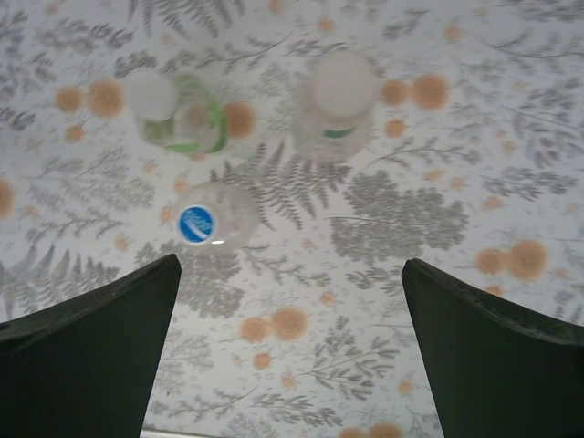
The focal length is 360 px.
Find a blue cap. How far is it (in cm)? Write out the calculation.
Position in the image: (196, 224)
Endpoints: (196, 205), (196, 243)
Size in pixels = 243 - 205 = 38 px
Actual size ≈ 2.5 cm
Depth = focal length * actual size / size in pixels = 360 * 2.5 / 38 = 23.7 cm
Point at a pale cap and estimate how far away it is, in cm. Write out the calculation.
Position in the image: (150, 92)
Endpoints: (127, 91), (178, 98)
Size in pixels = sqrt((178 - 127)^2 + (98 - 91)^2) = 51 px
Actual size ≈ 3.4 cm
Depth = focal length * actual size / size in pixels = 360 * 3.4 / 51 = 24.0 cm
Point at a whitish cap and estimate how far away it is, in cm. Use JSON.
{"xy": [341, 82], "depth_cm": 19.5}
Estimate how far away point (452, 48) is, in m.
0.391
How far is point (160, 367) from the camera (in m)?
0.419
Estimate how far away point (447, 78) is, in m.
0.393
